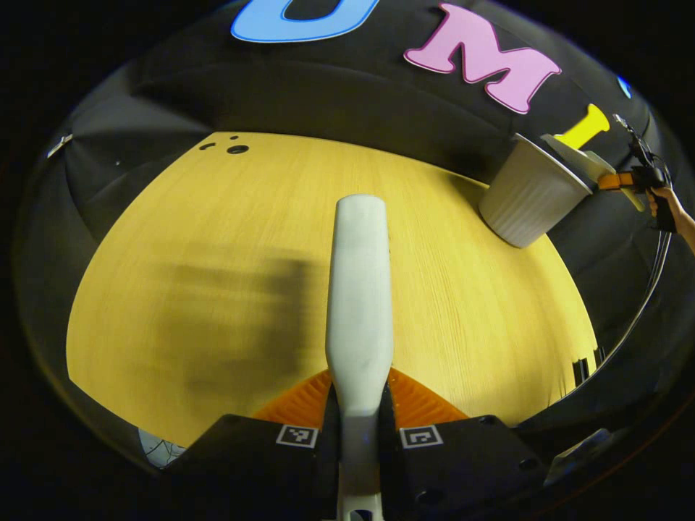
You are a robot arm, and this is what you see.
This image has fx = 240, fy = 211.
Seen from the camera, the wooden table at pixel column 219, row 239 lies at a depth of 11.5 in.
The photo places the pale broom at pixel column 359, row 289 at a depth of 4.8 in.
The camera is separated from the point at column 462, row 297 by 12.7 in.
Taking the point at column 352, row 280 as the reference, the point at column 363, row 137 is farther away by 16.5 in.
